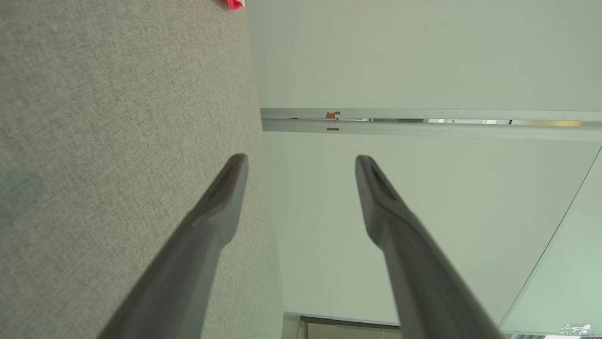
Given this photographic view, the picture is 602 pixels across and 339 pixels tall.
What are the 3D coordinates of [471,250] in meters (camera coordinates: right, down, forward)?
(0.594, 0.283, 0.977)

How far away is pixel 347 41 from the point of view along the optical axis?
0.65 m

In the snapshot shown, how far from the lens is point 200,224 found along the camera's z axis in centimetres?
7.4

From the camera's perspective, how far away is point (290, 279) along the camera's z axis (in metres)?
1.16

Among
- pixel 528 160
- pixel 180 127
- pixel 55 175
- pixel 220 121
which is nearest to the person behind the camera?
pixel 55 175

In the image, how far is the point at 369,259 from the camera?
3.444 feet

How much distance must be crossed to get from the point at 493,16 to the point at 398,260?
0.75 metres

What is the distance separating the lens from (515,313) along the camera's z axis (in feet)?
3.81

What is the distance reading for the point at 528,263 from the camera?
3.231 ft

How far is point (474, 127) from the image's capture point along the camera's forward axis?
0.73 metres

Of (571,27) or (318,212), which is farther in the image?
(318,212)

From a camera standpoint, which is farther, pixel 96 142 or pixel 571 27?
pixel 571 27

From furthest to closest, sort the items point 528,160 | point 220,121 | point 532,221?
point 532,221 → point 528,160 → point 220,121

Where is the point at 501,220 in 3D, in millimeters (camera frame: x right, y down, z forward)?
(643, 162, 891)

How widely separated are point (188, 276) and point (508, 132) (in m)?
0.89

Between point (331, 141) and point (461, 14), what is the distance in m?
0.43

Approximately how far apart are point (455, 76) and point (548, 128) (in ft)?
0.98

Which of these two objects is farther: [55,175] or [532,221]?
[532,221]

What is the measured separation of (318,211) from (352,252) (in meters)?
0.23

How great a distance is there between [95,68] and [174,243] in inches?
4.83

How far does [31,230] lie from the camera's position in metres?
0.11

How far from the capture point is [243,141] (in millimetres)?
347

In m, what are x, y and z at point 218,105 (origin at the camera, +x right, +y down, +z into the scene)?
(-0.084, -0.065, 0.268)
